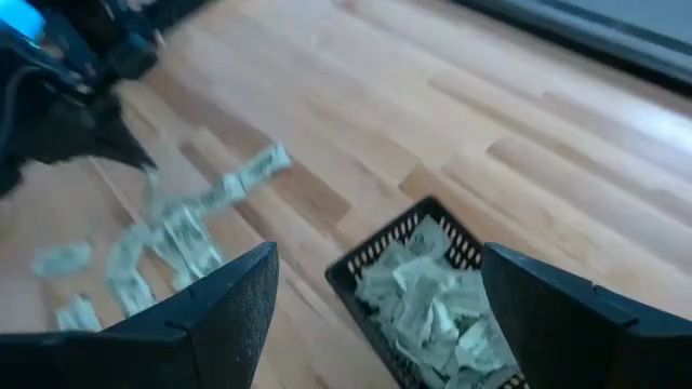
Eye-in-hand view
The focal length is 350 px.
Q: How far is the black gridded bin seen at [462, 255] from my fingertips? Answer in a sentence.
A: From the fingertips, the distance to the black gridded bin comes to 7.8 inches.
